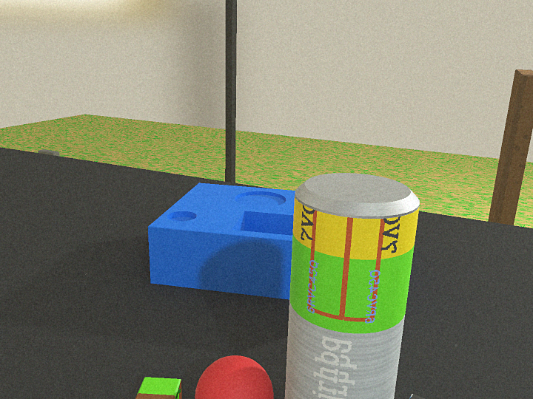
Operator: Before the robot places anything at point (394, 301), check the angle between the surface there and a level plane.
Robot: 90 degrees.
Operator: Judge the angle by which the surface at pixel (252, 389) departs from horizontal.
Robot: 48 degrees.
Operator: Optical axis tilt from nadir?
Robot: 72 degrees.
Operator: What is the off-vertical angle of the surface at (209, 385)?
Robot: 42 degrees.
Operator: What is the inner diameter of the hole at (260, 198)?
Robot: 1.9 inches.
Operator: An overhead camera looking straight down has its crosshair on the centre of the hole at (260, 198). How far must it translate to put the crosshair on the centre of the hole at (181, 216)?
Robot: 3.3 inches.
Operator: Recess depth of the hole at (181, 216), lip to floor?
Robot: 0.2 inches.
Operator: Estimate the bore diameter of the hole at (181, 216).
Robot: 1.0 inches.
